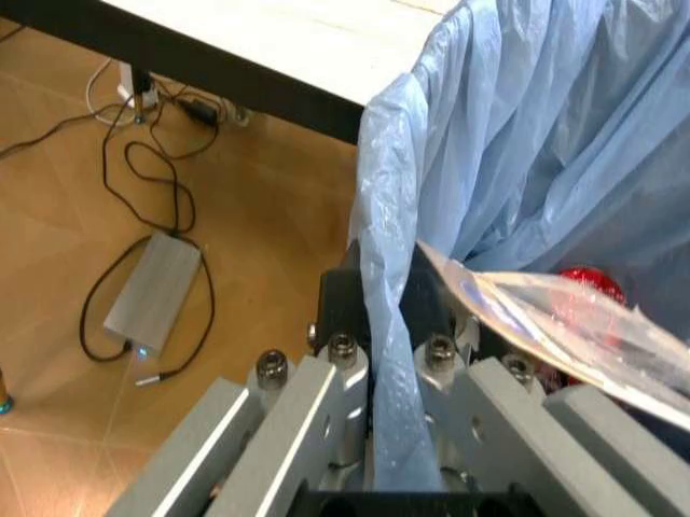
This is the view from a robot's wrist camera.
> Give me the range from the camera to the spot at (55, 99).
~42.8 in.
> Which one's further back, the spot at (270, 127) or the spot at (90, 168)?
The spot at (270, 127).
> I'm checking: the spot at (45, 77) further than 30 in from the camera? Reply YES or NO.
YES.
